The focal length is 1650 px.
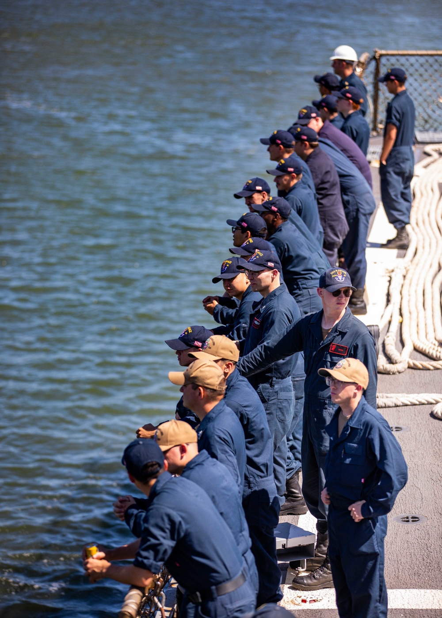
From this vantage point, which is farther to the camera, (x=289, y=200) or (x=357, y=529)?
(x=289, y=200)

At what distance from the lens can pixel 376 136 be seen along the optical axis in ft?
104

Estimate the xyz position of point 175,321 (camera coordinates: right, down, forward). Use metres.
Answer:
(-0.98, 0.26, 35.19)

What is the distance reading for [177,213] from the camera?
46.1 metres

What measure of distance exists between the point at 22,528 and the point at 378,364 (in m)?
7.85

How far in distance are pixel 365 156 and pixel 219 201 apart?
2785cm

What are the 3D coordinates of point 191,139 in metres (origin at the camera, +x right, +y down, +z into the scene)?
(-1.04, -5.97, 58.12)

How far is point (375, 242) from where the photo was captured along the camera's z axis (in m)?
21.3

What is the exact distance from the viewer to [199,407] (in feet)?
28.6

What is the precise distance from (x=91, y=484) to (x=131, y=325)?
10.9 meters

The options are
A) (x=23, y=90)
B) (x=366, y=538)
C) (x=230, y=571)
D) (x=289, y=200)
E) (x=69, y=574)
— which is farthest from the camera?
(x=23, y=90)

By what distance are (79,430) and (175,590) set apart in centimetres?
1718

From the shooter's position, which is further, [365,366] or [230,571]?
[365,366]

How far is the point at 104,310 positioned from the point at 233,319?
23.3 m

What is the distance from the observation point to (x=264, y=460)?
31.5 ft

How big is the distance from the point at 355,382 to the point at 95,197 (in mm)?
41101

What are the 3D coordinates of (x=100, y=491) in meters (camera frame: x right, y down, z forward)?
(-1.72, 2.62, 23.70)

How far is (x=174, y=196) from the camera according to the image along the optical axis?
4859 centimetres

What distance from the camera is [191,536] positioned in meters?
6.98

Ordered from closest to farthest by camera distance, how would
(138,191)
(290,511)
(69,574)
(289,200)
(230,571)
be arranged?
(230,571), (290,511), (289,200), (69,574), (138,191)

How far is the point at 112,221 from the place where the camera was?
4547 centimetres

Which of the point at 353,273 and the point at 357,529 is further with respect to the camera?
the point at 353,273

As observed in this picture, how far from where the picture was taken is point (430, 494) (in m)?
12.0
